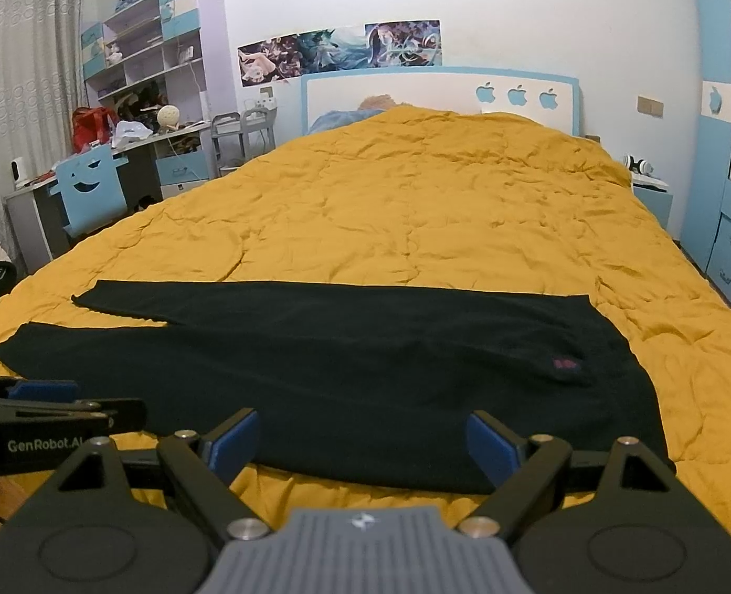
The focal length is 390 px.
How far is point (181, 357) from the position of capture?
1.361ft

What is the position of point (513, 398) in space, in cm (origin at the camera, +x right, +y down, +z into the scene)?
(14.7, 9.9, 36.0)

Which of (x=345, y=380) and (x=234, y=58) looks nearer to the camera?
(x=345, y=380)

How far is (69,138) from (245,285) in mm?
2717

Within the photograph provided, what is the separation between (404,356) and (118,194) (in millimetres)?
2107

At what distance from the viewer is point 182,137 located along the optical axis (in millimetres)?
2059

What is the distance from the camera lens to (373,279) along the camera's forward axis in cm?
65.7

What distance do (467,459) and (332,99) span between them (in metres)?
2.20

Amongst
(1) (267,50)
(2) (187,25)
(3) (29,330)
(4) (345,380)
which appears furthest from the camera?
(1) (267,50)

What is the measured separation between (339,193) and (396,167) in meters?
0.35

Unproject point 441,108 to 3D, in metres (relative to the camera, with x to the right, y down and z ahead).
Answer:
(0.408, -1.026, 1.928)

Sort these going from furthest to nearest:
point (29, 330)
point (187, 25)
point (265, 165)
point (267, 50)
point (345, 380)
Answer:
point (267, 50), point (187, 25), point (265, 165), point (29, 330), point (345, 380)

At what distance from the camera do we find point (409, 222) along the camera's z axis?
0.89m

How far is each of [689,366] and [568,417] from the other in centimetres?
23.5

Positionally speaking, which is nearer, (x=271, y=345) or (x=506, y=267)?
(x=271, y=345)

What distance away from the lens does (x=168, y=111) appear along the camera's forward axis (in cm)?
187.9

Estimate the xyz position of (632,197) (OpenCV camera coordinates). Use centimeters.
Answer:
(91.3, -35.8, 109.3)

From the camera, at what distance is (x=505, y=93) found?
1.79 meters

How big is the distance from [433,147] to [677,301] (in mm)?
1190

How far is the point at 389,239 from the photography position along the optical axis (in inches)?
31.26

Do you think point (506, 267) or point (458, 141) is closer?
point (506, 267)

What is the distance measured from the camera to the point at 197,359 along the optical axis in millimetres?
413

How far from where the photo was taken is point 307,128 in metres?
2.17
